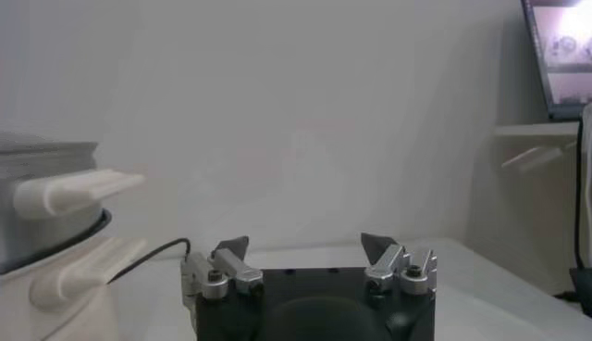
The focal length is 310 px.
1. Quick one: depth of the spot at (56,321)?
Along the camera's viewing axis, the spot at (56,321) is 7.3 inches out.
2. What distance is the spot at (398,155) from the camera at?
Measured from the camera, the spot at (398,155) is 23.7 inches away.
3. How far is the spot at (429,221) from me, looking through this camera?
The camera's distance to the spot at (429,221) comes out to 24.6 inches.
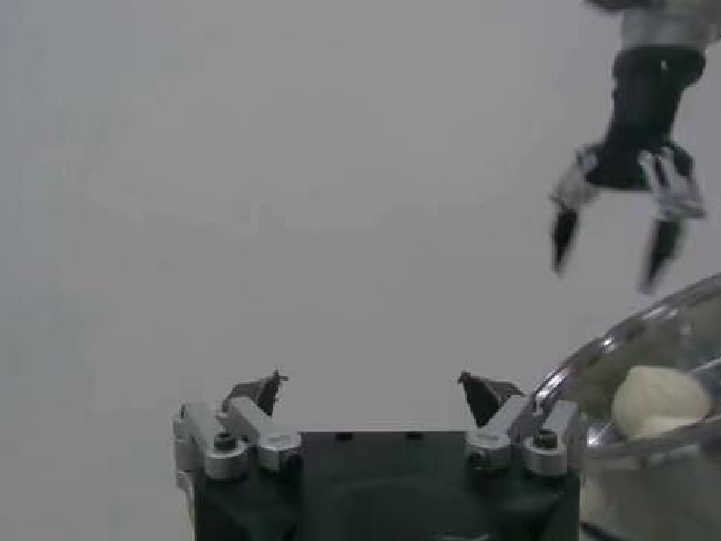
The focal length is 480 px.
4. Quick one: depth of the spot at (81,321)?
Along the camera's viewing axis, the spot at (81,321) is 25.6 inches out.
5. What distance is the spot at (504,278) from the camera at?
Measured from the camera, the spot at (504,278) is 27.2 inches away.
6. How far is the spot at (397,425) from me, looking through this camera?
The camera's distance to the spot at (397,425) comes out to 26.0 inches.
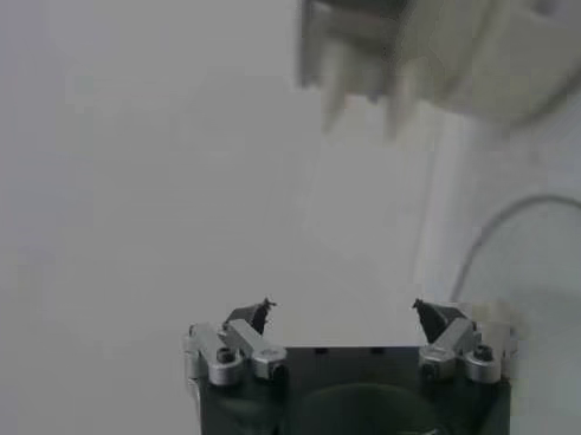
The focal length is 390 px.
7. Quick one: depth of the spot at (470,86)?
Along the camera's viewing axis, the spot at (470,86) is 12.0 inches out.
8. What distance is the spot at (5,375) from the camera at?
Measured from the camera, the spot at (5,375) is 24.9 inches away.
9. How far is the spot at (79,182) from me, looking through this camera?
The camera's distance to the spot at (79,182) comes out to 25.3 inches.
